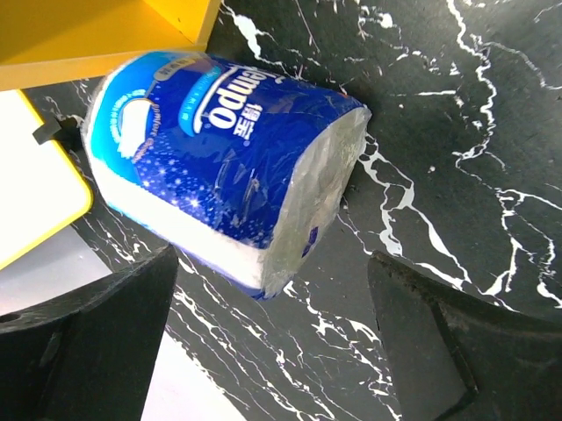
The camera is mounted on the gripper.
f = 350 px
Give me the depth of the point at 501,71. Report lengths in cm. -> 15.8
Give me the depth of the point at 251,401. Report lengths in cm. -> 43.1
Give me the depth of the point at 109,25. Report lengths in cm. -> 19.2
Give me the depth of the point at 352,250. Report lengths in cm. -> 24.6
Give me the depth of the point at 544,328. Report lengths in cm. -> 6.9
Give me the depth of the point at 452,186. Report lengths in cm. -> 19.1
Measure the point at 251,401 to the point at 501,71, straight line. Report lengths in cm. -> 43.0
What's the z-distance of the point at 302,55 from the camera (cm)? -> 20.2
